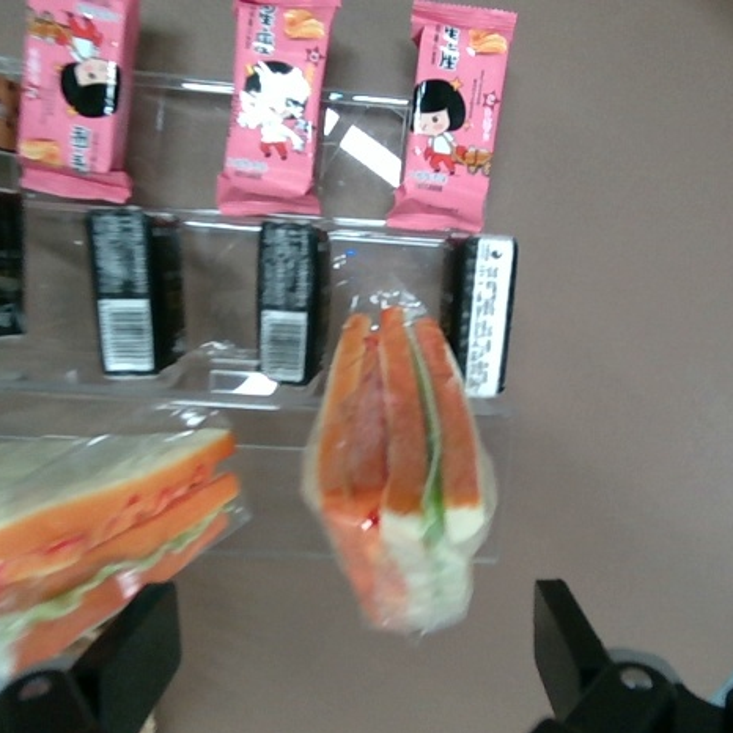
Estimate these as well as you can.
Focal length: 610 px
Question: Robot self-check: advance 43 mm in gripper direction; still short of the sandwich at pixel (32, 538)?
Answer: no

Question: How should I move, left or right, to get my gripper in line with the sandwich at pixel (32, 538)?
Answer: left

